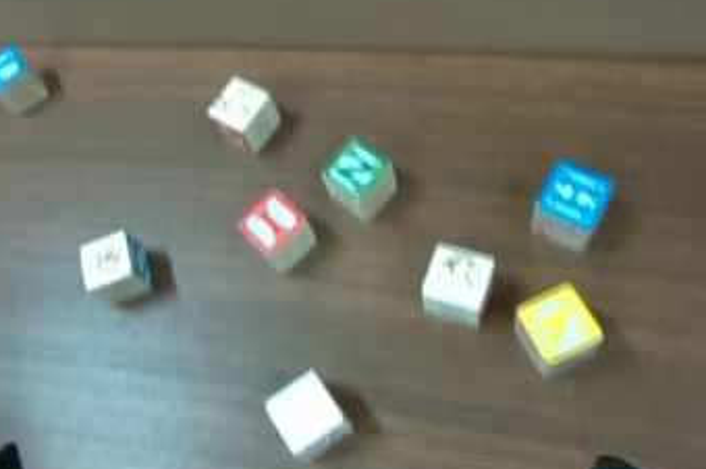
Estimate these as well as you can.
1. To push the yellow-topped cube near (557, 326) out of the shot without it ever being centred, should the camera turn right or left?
left
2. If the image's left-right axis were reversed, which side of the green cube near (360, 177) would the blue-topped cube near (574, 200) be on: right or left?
left
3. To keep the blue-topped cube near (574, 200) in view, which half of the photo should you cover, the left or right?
left
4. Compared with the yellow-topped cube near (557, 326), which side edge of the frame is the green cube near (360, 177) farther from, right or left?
right
